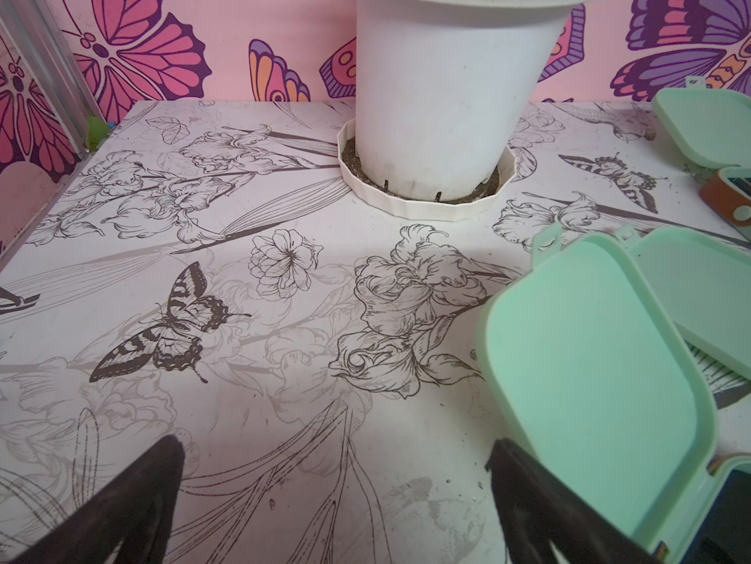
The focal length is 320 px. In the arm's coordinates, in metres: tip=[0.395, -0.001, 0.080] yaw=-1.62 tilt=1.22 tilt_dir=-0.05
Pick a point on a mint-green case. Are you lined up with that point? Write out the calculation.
Mint-green case: at (602, 394)
Going straight down, the gripper lands at: (336, 503)
Gap right in the picture: about 0.119 m
Gap up in the picture: about 0.034 m
Picture right, in the arm's axes = (cos(yaw), sin(yaw)) = (cos(-1.62), sin(-1.62)) = (-0.049, -0.999)
Picture up, in the arm's axes = (-sin(yaw), cos(yaw)) = (0.999, -0.049)
Move = gap right * picture right + gap up * picture up = 0.119 * (-0.049, -0.999) + 0.034 * (0.999, -0.049) = (0.028, -0.121) m
New position = tip + move = (0.395, -0.001) + (0.028, -0.121) = (0.423, -0.122) m
Length of the move = sqrt(0.028^2 + (-0.121)^2) = 0.124 m
Lined up (within 0.02 m)? 0.124 >= 0.02, so no
